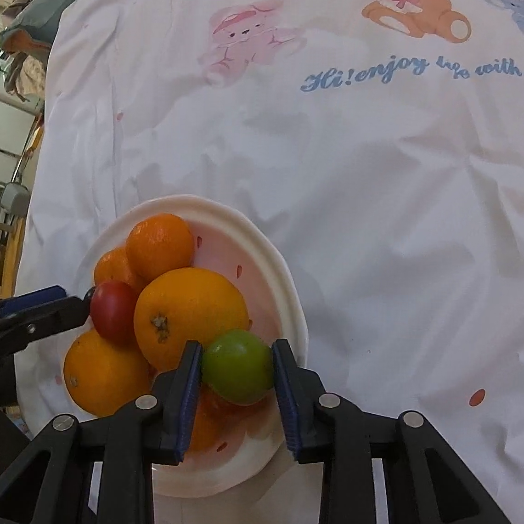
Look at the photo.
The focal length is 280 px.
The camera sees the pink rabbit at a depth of 20.6 centimetres.
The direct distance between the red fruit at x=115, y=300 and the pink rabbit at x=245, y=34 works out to 27.4 centimetres.
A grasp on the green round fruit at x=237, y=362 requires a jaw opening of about 3.1 centimetres.
